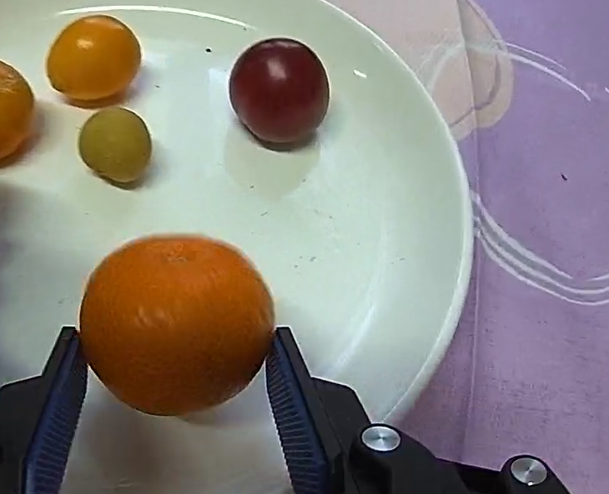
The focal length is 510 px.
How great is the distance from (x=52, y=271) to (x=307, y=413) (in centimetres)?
10.6

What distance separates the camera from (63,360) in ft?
0.32

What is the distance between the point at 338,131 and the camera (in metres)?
0.20

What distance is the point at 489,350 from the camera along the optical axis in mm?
167

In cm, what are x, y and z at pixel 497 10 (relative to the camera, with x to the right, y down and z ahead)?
(12.6, -13.8, 27.6)

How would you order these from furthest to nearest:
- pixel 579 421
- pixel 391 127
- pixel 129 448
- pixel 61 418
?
pixel 391 127
pixel 579 421
pixel 129 448
pixel 61 418

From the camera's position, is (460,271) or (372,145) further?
(372,145)

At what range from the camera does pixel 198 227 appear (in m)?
0.17

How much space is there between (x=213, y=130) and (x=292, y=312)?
3.26 inches

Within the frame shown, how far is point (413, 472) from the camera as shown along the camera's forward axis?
0.249 feet

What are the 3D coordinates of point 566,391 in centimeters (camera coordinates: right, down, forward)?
(9.6, 5.2, 16.3)

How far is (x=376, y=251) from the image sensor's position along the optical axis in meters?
0.17

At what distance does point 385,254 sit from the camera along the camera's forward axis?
173mm

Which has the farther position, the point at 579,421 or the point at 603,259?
the point at 603,259

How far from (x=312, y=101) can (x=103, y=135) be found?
0.07 m

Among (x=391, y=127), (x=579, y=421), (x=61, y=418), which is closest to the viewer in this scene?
(x=61, y=418)

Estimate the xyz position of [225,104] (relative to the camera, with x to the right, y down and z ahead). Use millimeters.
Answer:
(-32, -59, 207)

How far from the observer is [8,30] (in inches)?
7.85

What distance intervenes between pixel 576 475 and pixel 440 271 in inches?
3.57

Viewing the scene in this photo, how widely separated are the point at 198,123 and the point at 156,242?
98mm

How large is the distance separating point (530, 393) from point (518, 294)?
0.04 meters

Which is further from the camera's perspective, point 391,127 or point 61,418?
point 391,127

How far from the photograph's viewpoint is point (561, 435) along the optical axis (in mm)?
155
